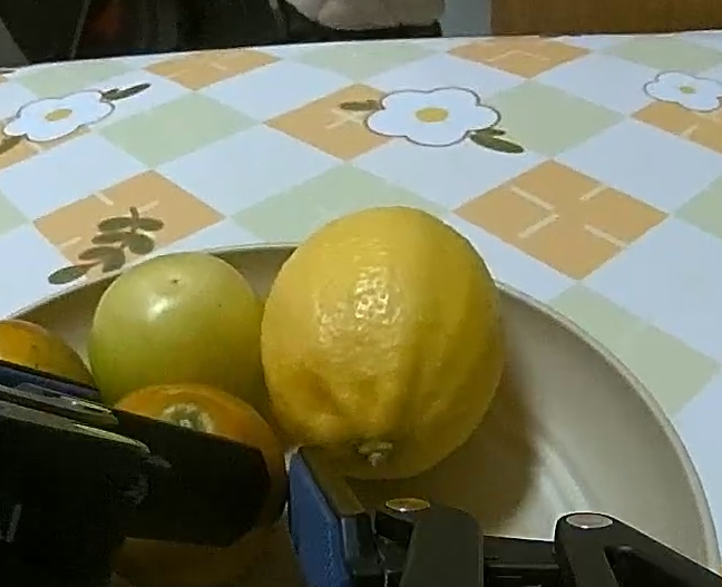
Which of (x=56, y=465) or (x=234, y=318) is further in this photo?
(x=234, y=318)

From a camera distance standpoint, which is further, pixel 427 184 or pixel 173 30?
pixel 173 30

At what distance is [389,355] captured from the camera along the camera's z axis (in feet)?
0.53

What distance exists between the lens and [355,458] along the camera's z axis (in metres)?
0.16

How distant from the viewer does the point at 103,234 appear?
11.61 inches

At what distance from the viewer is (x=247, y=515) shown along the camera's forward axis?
0.14 meters

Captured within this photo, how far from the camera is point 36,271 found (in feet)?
0.92

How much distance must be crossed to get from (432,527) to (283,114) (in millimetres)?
289

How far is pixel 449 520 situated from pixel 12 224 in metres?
0.26

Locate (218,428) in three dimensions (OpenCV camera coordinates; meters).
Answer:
(-0.026, 0.025, 0.153)

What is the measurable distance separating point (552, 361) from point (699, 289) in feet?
0.28

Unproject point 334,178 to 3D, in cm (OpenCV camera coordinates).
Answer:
(-1.0, -4.3, 31.5)

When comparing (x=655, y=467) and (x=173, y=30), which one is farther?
(x=173, y=30)

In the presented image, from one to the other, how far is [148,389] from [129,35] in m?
1.17

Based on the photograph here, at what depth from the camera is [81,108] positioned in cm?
38.8

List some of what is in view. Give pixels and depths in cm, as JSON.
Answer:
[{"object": "checked flower cloth", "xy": [721, 187], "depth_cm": 29.6}, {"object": "green fruit", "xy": [177, 326], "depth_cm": 18.5}, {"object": "big lemon", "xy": [381, 338], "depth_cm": 16.3}, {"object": "cream plate", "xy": [610, 388], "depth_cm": 18.6}]

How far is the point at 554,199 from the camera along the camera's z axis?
0.969 feet

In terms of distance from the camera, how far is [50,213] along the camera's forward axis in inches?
12.25
